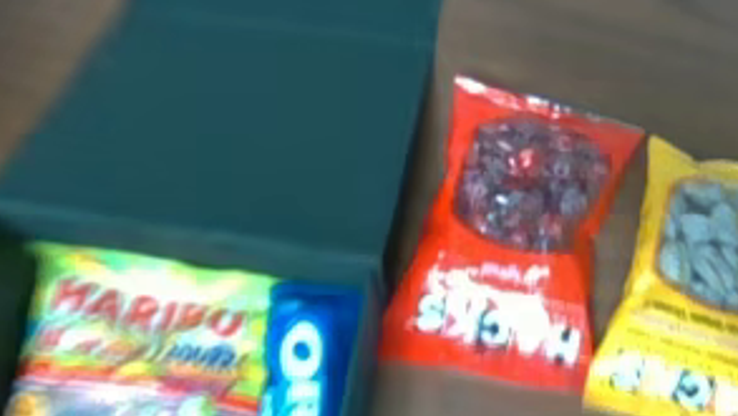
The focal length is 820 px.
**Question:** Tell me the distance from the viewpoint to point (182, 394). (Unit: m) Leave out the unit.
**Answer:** 0.425

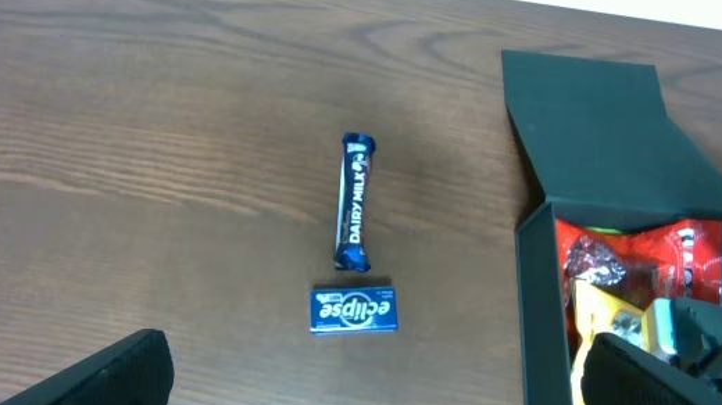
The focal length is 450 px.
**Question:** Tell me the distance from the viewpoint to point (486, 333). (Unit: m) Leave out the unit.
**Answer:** 0.422

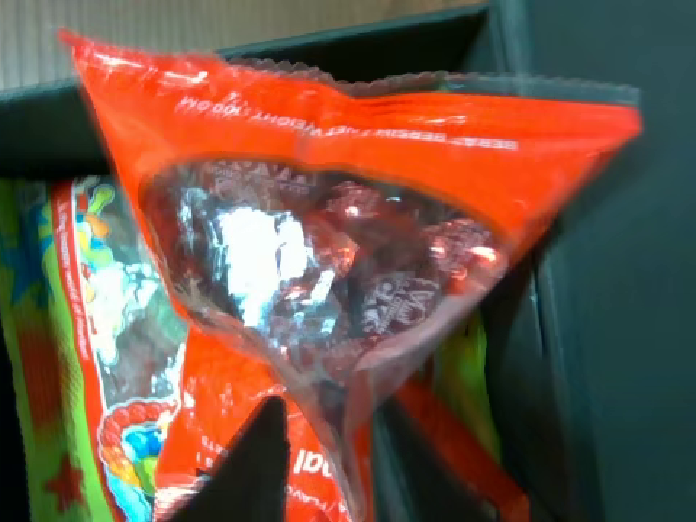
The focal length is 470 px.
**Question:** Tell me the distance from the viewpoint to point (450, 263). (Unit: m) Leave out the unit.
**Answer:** 0.087

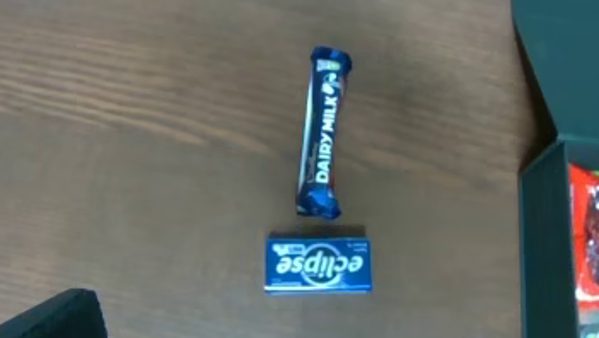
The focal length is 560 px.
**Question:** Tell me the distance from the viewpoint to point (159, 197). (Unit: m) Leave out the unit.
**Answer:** 0.447

